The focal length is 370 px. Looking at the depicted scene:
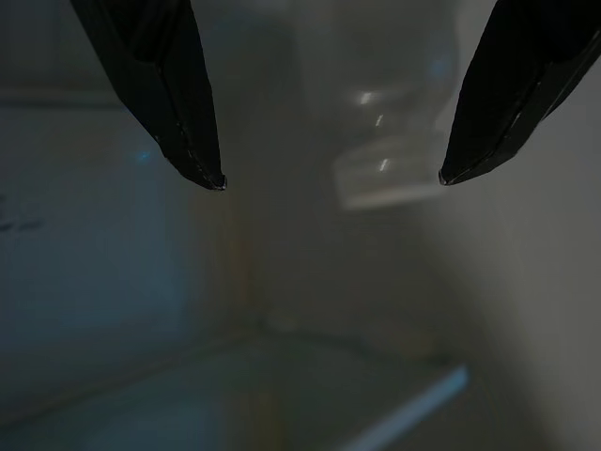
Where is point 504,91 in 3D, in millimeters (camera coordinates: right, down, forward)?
(42, -29, 77)

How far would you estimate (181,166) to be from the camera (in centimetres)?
9.0

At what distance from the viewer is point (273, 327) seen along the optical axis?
1.100 ft

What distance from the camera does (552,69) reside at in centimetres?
6.7

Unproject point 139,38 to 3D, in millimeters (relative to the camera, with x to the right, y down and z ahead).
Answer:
(-28, -33, 65)

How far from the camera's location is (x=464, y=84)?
93mm

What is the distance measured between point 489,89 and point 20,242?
1.018 feet

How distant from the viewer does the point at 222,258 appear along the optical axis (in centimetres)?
36.3

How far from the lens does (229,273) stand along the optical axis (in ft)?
1.207

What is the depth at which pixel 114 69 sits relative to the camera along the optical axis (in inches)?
2.67

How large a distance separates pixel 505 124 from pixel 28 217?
31.0 centimetres

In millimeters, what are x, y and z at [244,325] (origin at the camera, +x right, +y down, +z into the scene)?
(-58, 96, 372)

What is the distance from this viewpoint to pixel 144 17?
0.209 feet

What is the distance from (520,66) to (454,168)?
0.033m

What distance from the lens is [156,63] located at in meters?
0.066

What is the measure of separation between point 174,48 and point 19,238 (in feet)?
0.891

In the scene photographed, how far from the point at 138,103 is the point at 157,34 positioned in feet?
0.048
